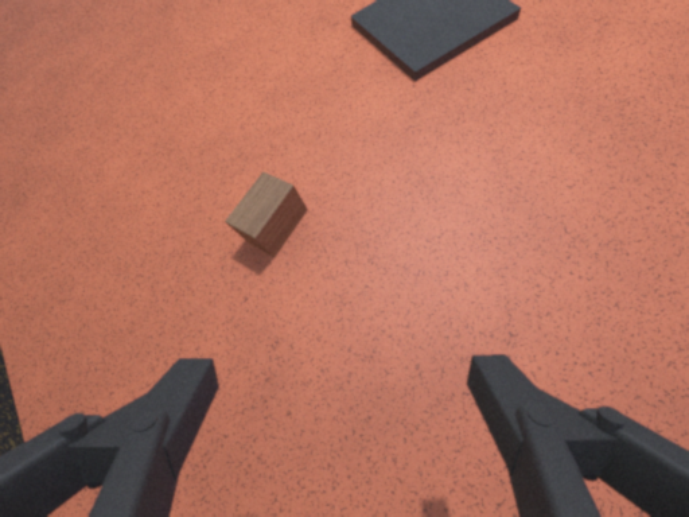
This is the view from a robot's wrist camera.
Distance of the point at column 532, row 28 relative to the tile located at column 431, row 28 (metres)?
0.084 metres
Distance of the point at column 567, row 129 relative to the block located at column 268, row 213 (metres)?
0.217 metres
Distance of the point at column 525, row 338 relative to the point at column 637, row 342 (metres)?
0.054 metres
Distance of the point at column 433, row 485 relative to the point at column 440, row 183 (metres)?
0.183 metres
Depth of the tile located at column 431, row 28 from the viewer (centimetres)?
27.5 centimetres
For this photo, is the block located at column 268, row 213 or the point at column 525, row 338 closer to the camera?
the point at column 525, row 338
